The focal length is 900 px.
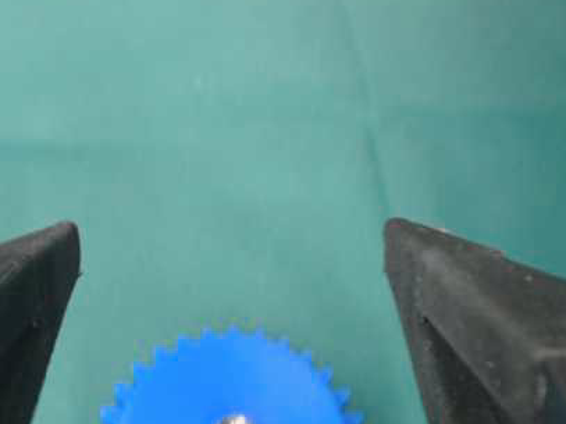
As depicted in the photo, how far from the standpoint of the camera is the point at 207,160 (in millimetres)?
378

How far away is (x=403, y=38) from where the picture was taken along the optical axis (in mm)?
423

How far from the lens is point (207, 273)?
35.1 cm

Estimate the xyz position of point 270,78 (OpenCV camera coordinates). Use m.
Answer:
(-0.006, -0.060, 0.404)

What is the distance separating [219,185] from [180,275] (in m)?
0.045

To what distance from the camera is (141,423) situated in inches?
10.77

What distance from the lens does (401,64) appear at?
1.360 ft

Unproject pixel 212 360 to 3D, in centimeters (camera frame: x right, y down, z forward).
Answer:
(-2.3, 4.8, 29.0)

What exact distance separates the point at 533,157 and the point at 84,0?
0.708 ft

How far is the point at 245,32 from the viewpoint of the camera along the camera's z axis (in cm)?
41.7

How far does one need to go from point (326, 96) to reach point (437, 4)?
0.081m

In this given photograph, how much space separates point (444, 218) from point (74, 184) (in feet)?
0.498

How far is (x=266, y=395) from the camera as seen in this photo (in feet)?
0.933

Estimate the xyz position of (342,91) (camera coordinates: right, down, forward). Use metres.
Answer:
(0.027, -0.054, 0.404)

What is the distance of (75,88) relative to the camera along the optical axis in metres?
0.392

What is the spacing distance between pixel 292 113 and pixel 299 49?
37 mm

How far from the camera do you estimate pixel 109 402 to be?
0.320 m

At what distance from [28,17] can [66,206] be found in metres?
0.105
